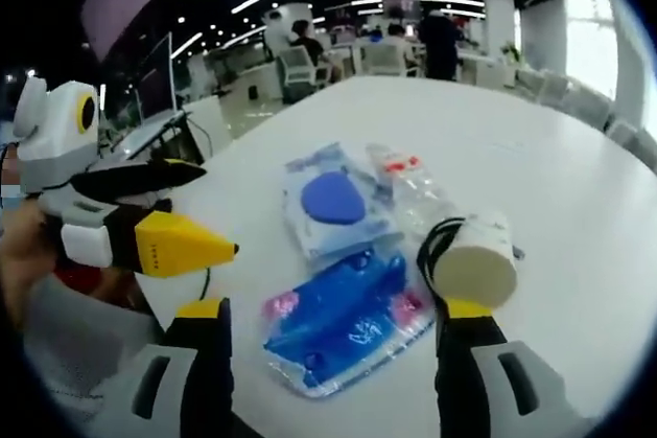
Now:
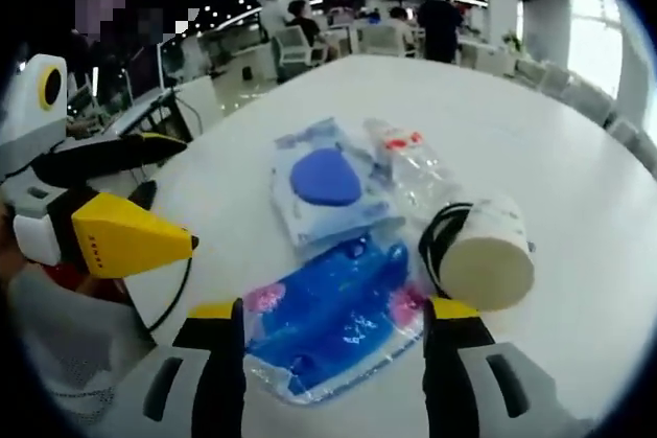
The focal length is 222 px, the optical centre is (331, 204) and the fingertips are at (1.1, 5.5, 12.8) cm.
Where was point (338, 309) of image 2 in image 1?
[345, 312]
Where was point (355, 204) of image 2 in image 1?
[360, 222]
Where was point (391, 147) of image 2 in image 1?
[391, 170]
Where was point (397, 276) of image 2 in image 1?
[396, 283]
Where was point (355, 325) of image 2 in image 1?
[361, 326]
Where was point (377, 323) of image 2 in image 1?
[380, 324]
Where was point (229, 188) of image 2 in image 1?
[243, 208]
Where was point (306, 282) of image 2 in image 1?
[317, 290]
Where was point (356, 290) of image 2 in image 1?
[361, 295]
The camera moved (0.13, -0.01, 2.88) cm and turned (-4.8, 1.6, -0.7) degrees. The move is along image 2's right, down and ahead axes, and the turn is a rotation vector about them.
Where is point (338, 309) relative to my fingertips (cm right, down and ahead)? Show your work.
Match in image 1: (345, 312)
Lens distortion: too large to triangulate
Estimated depth ≈ 14.9 cm
Right of the camera ≈ 0.5 cm
Down from the camera ≈ 7.6 cm
Offset = (right, down, depth) − fingertips = (0.5, 7.6, 14.9) − (1.1, 5.5, 12.8) = (-0.6, 2.1, 2.1) cm
Between the fingers? no
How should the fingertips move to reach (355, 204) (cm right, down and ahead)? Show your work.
Match in image 1: (360, 222)
Lens distortion: small
Without the rotation = (360, 222) rotated by (4.8, -1.6, 0.7) degrees = (354, 204)
Disparity in x = 354 − 355 = -1 px, too small to triangulate
Estimated depth ≈ 22.9 cm
Right of the camera = (x − centre x) × depth ÷ focal length = (355 − 331) × 22.9 ÷ 222 = 2.5 cm
Down from the camera = (y − centre y) × depth ÷ focal length = (204 − 204) × 22.9 ÷ 222 = 0.0 cm
Offset = (right, down, depth) − fingertips = (2.5, 0.0, 22.9) − (1.1, 5.5, 12.8) = (1.4, -5.5, 10.1) cm
Between the fingers? no
